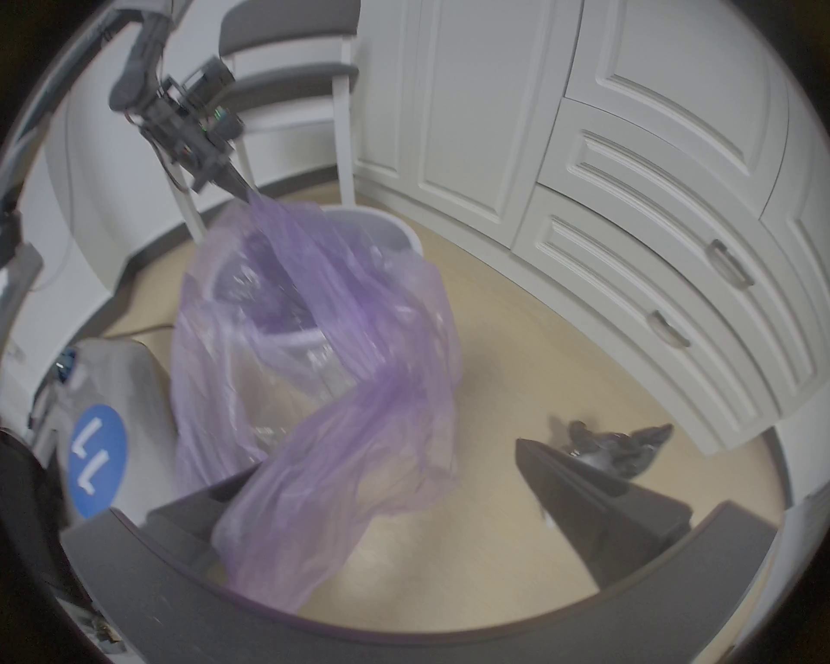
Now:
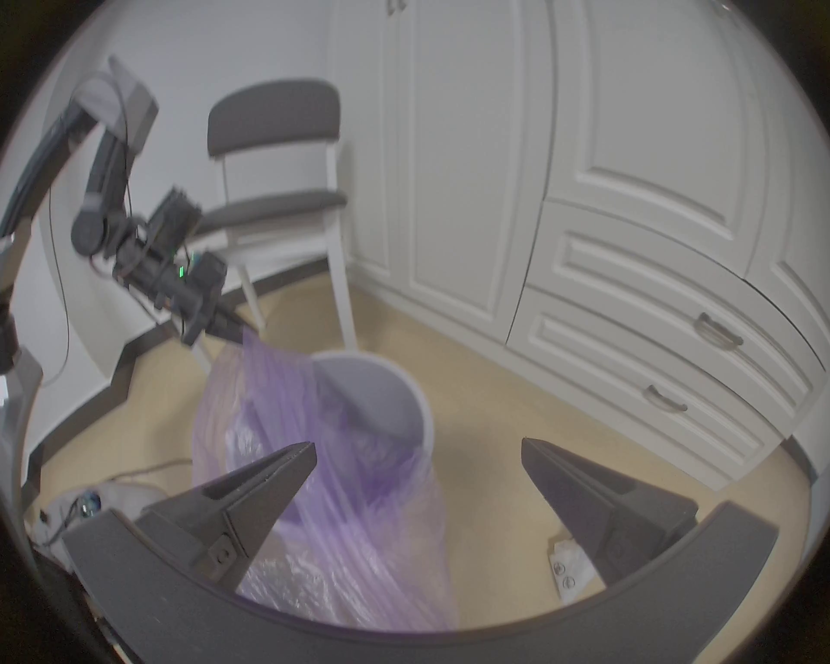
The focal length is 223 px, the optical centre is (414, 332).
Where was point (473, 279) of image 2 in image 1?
[484, 177]
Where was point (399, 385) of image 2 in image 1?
[391, 232]
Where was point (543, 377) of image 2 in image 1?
[545, 289]
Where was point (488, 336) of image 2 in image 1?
[493, 241]
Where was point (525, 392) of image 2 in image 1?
[525, 301]
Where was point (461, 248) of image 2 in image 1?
[474, 144]
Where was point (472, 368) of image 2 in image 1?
[473, 271]
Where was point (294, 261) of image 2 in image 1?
[300, 168]
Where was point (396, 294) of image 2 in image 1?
[404, 198]
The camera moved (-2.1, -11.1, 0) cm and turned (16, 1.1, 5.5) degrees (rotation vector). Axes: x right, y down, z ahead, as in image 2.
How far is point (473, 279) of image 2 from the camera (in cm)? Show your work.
Same point in image 1: (484, 177)
Lens distortion: too large to triangulate
Depth ≈ 55.1 cm
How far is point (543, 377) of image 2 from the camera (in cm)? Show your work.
Same point in image 1: (545, 289)
Lens distortion: too large to triangulate
Depth ≈ 53.2 cm
